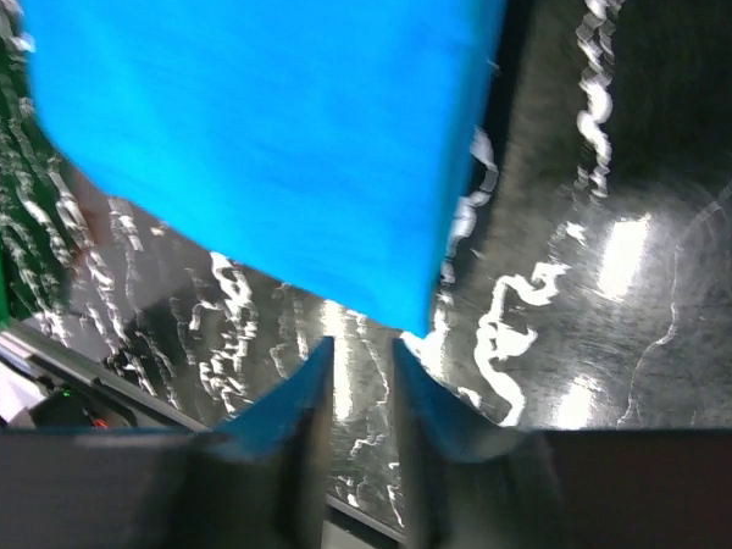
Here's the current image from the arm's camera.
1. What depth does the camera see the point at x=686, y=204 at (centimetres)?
~14.9 centimetres.
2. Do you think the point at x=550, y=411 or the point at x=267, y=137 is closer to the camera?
The point at x=267, y=137.
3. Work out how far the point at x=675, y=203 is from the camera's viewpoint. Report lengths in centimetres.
~15.0 centimetres.
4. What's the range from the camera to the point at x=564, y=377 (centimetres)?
~20.4 centimetres.
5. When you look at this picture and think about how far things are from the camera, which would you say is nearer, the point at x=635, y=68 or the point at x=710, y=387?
The point at x=635, y=68.
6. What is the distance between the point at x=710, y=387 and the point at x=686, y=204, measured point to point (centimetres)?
~7.2 centimetres.
